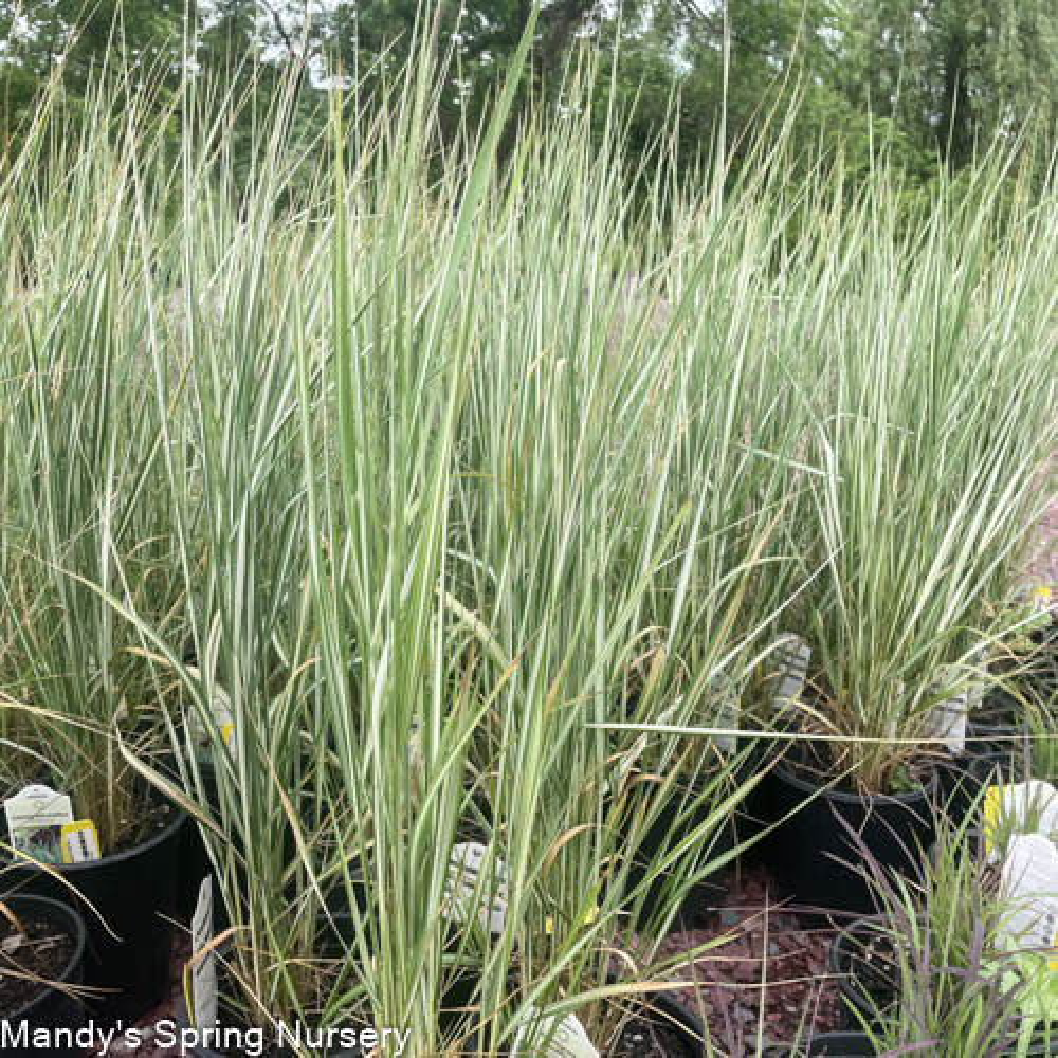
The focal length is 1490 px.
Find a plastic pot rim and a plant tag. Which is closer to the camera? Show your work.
Plastic pot rim: pixel (858, 796), depth ≈ 199.8 cm
Plant tag: pixel (206, 961), depth ≈ 153.4 cm
Depths: 153.4 < 199.8
Closer: plant tag
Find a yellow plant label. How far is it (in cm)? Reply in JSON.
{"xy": [991, 817], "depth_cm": 177.8}
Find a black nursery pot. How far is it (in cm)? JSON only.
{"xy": [834, 845], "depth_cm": 202.5}
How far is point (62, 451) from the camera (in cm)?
182.8
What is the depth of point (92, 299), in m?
1.834
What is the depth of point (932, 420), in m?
2.099
